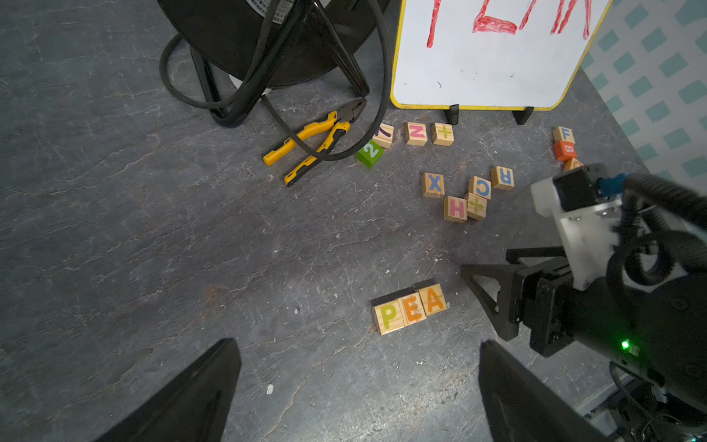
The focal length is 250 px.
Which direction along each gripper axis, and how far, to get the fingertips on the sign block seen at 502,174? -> 9.0 inches right, 1.3 inches down, 12.3 inches forward.
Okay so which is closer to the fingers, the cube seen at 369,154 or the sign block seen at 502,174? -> The cube.
